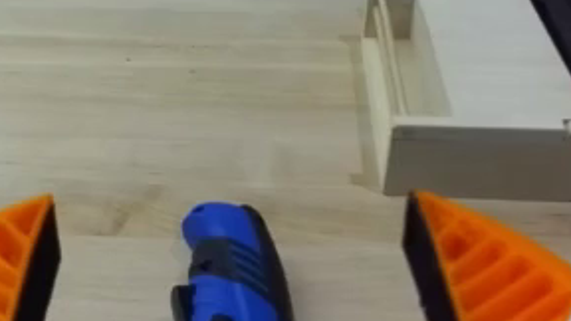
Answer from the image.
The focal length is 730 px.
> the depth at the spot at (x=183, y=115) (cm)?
49.3 centimeters
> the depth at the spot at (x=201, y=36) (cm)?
58.0 centimeters
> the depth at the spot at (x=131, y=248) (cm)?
39.2 centimeters
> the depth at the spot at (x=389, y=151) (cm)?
42.3 centimeters
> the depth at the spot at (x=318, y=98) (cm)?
51.7 centimeters
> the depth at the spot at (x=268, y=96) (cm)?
51.5 centimeters
